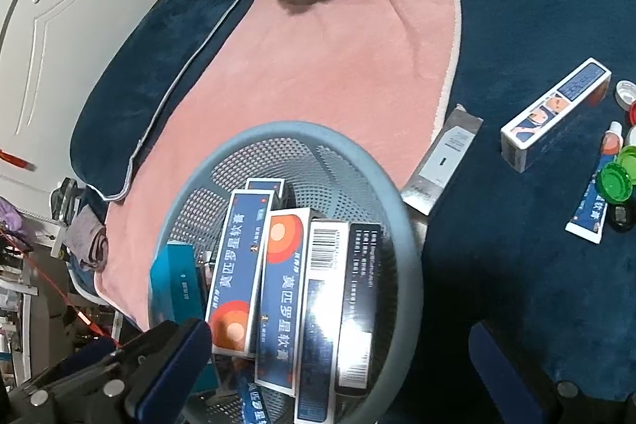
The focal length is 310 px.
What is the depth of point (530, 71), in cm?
22.0
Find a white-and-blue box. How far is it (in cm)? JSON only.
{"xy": [554, 115], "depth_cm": 17.0}
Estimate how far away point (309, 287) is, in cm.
18.1
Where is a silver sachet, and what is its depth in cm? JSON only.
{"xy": [441, 160], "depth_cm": 21.2}
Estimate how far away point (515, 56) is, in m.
0.23
